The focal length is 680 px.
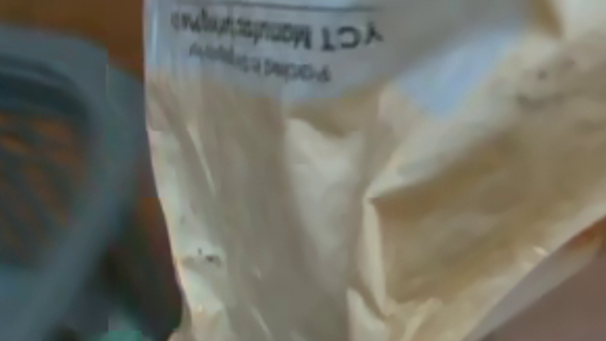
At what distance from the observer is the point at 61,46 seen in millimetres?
282

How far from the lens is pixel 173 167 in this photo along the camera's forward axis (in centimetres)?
12.1

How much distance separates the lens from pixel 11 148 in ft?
1.180

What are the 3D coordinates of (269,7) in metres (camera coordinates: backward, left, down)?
(-0.096, 0.004, -0.023)

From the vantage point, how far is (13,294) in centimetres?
51.9

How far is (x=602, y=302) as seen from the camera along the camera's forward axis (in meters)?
0.469

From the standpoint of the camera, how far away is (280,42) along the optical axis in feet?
0.317

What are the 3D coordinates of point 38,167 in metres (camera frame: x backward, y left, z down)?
(-0.364, 0.135, -0.002)

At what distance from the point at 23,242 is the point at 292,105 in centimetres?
42.2

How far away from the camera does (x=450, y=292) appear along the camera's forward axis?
0.280 feet

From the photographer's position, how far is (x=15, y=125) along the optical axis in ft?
1.101

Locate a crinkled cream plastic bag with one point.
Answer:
[459, 111]
